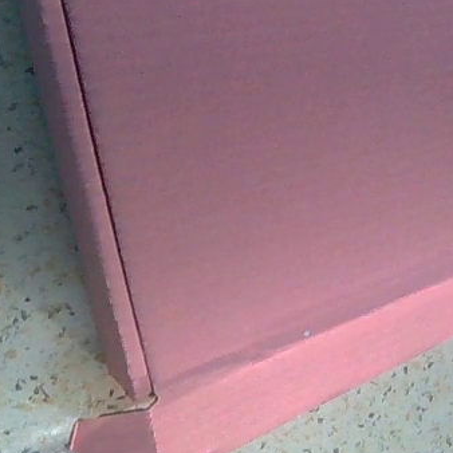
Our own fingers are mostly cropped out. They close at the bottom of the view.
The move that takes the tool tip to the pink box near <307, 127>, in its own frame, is 2.2 cm to the right, 3.7 cm up and 8.3 cm forward.
